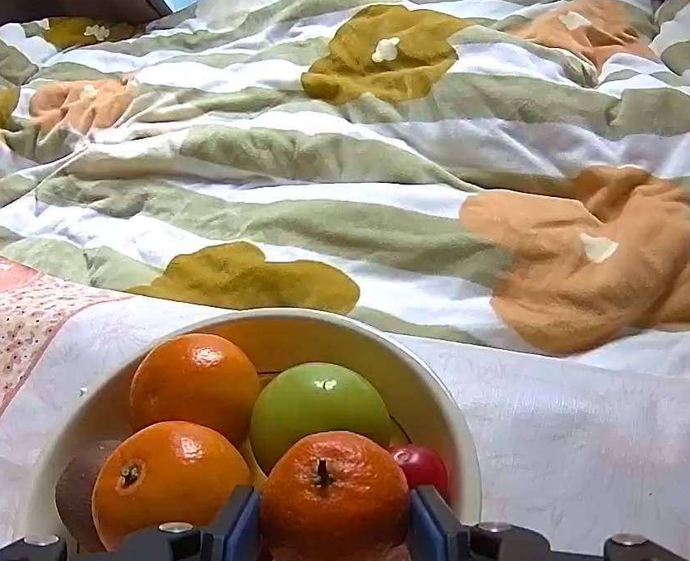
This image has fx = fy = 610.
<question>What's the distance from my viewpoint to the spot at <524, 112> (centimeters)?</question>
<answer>69.3 cm</answer>
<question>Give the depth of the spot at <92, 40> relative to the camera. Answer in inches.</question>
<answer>54.1 in</answer>
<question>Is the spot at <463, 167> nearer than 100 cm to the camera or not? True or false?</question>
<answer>true</answer>
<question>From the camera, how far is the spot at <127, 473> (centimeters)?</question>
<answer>19.0 cm</answer>
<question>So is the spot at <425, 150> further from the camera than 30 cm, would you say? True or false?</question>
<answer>true</answer>
